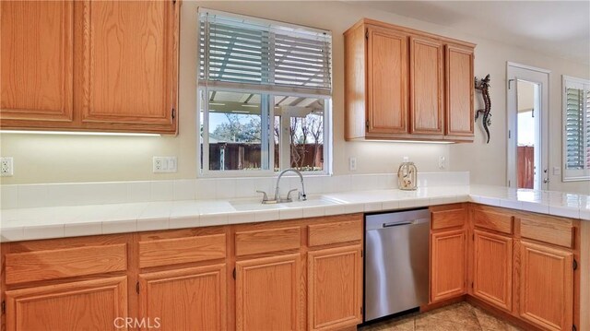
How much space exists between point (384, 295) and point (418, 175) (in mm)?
1333

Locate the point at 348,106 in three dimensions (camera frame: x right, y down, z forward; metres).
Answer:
(0.47, -0.52, 2.60)

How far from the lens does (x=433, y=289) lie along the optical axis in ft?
7.38

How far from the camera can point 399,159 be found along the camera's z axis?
2.87 m

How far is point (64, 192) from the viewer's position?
186cm

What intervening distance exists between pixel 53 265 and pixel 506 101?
14.0 ft

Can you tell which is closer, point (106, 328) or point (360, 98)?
point (106, 328)

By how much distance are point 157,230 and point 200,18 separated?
1.57 metres

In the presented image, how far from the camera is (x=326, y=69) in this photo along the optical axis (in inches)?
101

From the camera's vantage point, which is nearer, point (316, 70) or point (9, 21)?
point (9, 21)

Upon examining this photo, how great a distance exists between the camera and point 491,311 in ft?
7.52

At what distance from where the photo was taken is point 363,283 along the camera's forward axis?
6.55 feet

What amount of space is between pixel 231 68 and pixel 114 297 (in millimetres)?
1675

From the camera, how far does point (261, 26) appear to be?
238 cm

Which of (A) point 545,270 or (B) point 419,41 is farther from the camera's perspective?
(B) point 419,41

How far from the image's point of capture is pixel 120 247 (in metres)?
1.46

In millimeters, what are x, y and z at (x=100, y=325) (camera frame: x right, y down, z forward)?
(-961, 790, 1453)

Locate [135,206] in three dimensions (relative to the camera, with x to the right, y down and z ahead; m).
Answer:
(-0.98, 0.26, 1.82)

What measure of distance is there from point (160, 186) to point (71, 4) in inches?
46.0

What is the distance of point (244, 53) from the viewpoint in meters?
2.32

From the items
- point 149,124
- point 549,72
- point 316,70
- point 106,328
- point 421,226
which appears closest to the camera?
point 106,328

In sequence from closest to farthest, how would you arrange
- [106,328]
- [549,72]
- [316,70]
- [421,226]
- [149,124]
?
[106,328], [149,124], [421,226], [316,70], [549,72]

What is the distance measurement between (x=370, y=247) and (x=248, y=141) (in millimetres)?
1243
